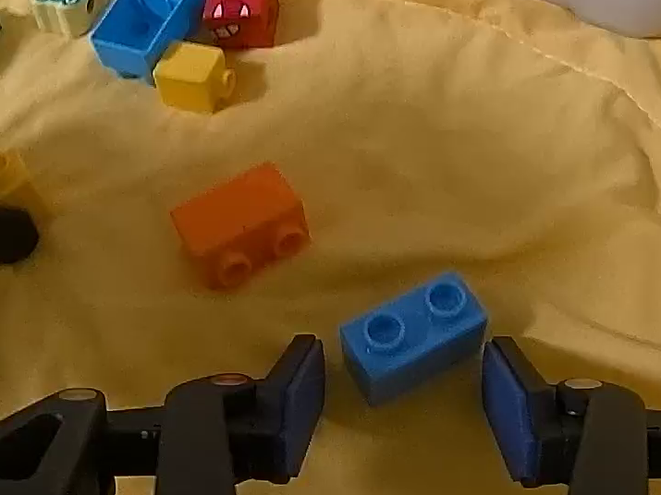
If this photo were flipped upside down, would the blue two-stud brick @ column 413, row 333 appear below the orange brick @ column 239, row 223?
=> No.
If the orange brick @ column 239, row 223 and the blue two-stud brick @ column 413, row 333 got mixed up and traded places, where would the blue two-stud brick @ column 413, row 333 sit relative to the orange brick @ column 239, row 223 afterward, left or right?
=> Left.
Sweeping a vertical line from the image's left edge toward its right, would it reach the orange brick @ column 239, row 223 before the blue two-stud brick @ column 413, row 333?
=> Yes.
